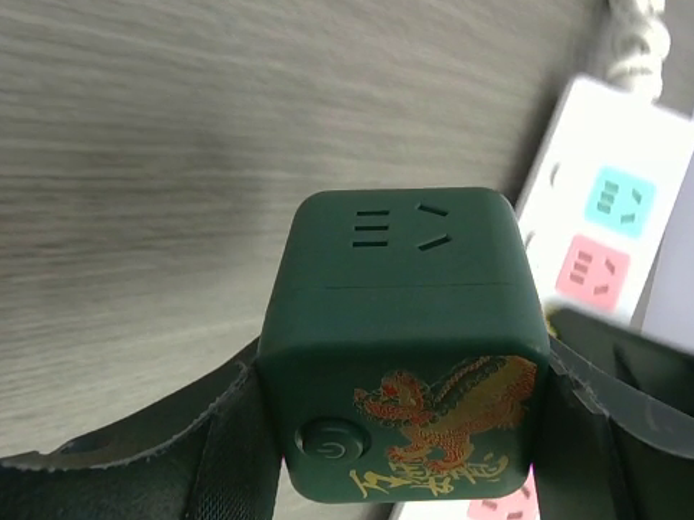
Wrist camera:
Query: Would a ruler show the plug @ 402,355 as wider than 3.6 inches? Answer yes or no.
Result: No.
